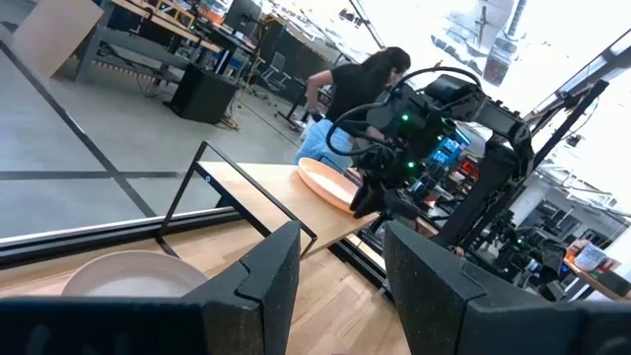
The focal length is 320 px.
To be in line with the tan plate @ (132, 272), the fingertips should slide 247 mm left.
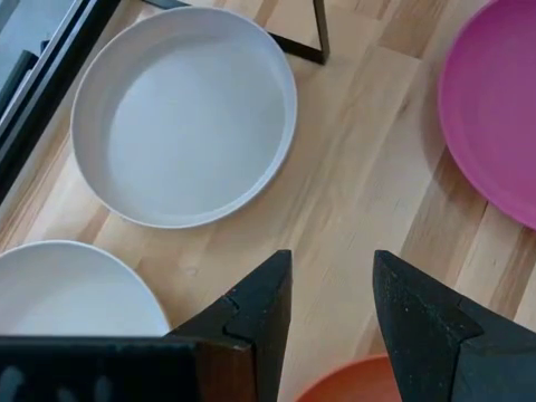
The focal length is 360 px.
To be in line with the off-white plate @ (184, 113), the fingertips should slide 113 mm left.
